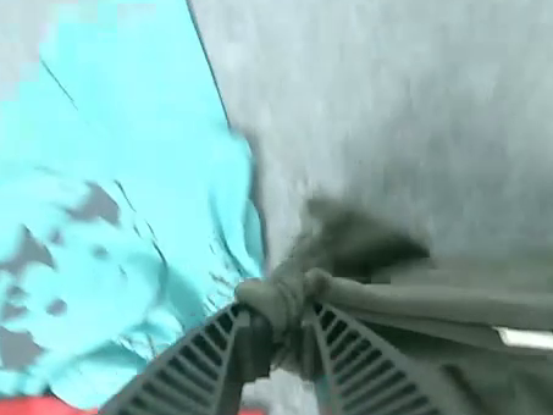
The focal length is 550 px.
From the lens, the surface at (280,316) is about 5.1 inches away.
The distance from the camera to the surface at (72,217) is 12.6 inches.
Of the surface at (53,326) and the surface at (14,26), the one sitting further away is the surface at (14,26).
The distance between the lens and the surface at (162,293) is 12.2 inches.
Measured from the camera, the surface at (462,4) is 12.7 inches away.
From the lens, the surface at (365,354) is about 4.1 inches away.
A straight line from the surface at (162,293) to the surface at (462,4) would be 9.4 inches long.
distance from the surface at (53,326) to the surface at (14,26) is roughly 7.6 inches
